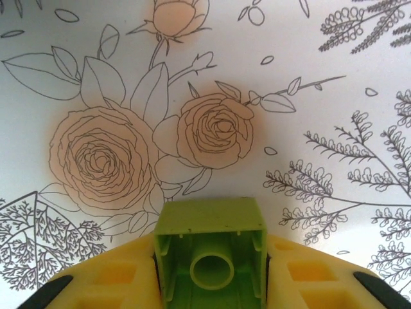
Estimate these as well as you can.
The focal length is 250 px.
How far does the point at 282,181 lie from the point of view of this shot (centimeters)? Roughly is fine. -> 9 centimeters
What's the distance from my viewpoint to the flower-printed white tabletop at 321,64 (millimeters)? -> 80 millimeters
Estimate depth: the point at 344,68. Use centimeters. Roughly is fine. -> 8 centimeters
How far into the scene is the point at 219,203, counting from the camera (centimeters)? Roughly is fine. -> 9 centimeters
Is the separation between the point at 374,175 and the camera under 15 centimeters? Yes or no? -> Yes
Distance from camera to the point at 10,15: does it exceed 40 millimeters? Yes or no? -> Yes
